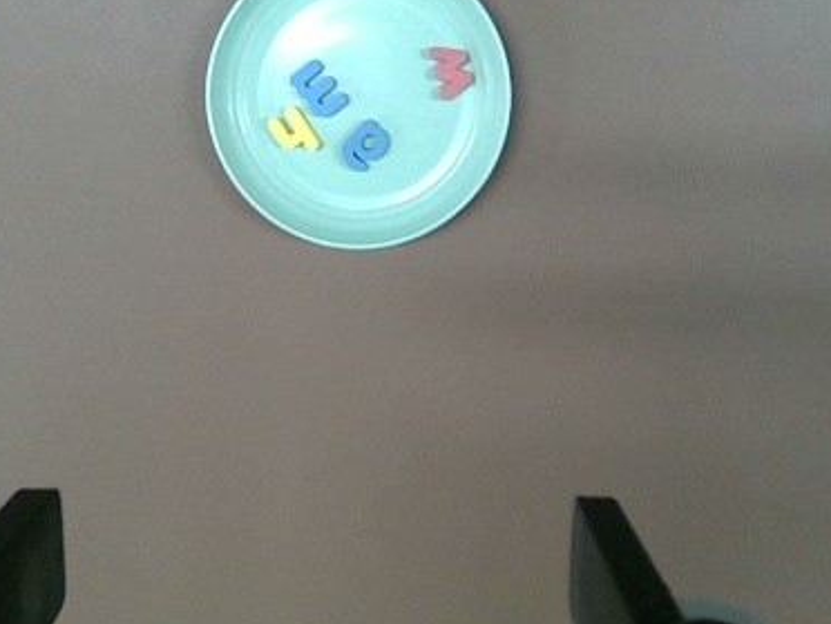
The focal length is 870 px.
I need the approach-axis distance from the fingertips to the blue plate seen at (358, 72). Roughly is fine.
43 cm
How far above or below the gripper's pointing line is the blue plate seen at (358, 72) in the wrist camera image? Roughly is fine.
up: 12 cm
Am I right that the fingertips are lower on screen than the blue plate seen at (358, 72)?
yes
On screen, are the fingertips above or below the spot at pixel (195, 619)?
above
